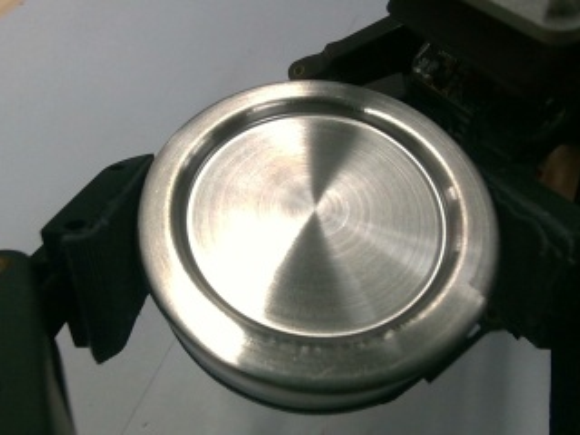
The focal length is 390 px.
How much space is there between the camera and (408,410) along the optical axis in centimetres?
20.8

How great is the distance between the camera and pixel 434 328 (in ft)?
0.228

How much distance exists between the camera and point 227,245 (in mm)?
78

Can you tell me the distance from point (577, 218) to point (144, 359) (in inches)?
8.03

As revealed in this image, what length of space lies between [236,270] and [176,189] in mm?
22

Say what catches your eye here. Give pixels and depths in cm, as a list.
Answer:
- lid [316, 232]: 8.0 cm

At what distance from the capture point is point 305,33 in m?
0.379

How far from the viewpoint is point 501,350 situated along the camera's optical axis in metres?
0.229

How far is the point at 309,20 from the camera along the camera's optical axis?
0.391 m

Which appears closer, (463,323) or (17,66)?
(463,323)

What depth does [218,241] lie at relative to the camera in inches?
3.09

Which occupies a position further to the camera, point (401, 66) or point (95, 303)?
point (401, 66)

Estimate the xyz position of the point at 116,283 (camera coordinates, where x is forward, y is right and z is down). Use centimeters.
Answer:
(7.7, -3.4, 1.3)

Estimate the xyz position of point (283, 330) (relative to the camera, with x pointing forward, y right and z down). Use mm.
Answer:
(71, -1, 20)

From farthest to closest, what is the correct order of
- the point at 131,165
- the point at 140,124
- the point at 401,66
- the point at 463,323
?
the point at 140,124 > the point at 401,66 > the point at 131,165 > the point at 463,323

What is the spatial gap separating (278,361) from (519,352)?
0.220m

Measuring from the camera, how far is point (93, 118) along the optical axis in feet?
0.970

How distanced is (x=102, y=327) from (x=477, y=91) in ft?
0.393
